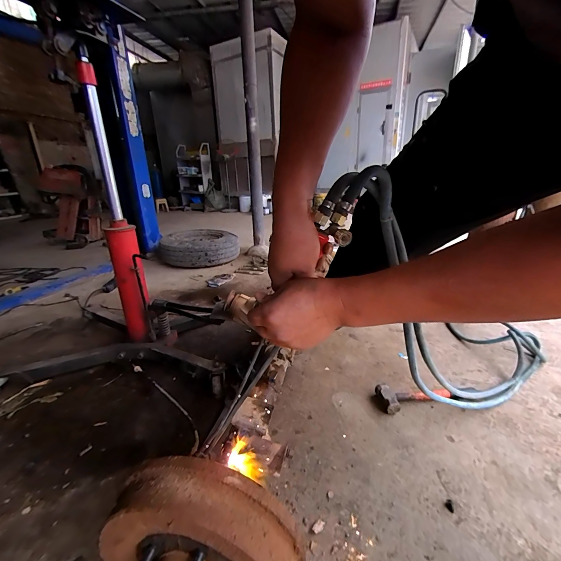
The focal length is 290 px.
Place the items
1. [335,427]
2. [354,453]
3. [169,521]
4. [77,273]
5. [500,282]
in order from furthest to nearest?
[77,273] > [335,427] > [354,453] > [169,521] > [500,282]

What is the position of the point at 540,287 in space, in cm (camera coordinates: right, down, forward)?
(19.3, 0.5, 21.3)

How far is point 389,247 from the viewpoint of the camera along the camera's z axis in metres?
0.52

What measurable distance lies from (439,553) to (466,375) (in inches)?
24.52

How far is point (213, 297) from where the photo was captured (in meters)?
1.73

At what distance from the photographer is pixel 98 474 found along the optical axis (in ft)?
2.34

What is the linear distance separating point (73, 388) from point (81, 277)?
1315 mm

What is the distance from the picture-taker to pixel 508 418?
83.9 cm

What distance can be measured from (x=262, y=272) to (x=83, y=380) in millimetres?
1276

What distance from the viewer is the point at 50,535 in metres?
0.59

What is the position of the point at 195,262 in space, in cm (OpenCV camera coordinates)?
(-65.5, -13.9, 220.6)

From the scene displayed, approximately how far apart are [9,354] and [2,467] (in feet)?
2.14

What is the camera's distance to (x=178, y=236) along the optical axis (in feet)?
8.12

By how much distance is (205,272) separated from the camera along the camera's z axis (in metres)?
2.18

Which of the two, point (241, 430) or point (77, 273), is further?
point (77, 273)

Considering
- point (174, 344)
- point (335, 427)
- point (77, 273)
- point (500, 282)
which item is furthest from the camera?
point (77, 273)

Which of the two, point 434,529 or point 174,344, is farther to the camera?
point 174,344

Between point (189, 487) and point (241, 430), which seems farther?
point (241, 430)

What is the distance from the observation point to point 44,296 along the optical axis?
174.5 centimetres

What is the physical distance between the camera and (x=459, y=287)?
250 millimetres

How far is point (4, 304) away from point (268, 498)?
1986 mm

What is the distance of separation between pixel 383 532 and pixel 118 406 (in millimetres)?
818

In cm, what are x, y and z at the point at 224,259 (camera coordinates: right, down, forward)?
(-45.8, -17.4, 232.3)
